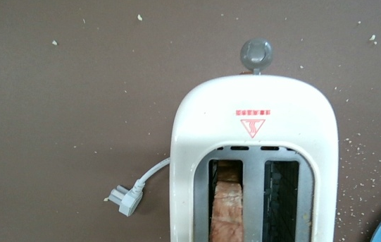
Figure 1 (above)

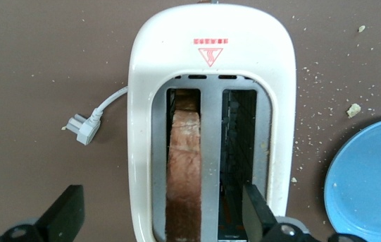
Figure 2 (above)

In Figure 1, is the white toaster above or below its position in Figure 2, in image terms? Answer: below
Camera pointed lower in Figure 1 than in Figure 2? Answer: no
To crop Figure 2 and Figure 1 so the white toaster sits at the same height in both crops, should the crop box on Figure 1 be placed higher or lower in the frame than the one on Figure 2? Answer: lower
